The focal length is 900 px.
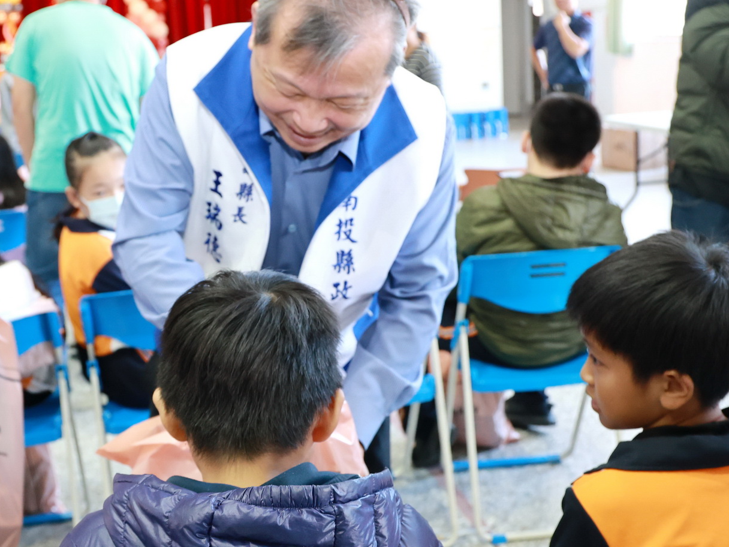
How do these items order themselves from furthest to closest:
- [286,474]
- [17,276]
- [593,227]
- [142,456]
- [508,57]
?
[508,57]
[593,227]
[17,276]
[142,456]
[286,474]

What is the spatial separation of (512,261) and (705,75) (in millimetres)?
693

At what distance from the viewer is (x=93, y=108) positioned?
3.18 m

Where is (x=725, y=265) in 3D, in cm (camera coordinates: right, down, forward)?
(50, -1, 131)

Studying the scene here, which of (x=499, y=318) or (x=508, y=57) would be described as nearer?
(x=499, y=318)

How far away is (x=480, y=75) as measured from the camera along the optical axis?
10.6m

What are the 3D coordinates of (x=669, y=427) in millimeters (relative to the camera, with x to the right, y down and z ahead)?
(390, 200, 1216)

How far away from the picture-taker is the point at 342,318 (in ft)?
4.93

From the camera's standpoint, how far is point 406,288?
1.54 m

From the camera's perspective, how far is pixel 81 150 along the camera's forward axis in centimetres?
273

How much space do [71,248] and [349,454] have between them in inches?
62.2

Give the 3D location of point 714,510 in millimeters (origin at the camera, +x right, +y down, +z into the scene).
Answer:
(415, 284, 1131)

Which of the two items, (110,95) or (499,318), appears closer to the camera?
(499,318)

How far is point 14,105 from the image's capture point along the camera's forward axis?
331cm

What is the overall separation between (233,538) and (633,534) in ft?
1.79

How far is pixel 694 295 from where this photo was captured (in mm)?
1271

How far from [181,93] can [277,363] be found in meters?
0.63

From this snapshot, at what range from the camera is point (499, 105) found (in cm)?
1084

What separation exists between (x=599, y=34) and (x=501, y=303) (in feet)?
30.4

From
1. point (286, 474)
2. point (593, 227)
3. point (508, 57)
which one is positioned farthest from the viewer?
point (508, 57)

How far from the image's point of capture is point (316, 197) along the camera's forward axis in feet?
4.81

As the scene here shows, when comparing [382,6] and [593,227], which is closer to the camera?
[382,6]

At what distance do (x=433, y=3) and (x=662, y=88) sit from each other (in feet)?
8.83
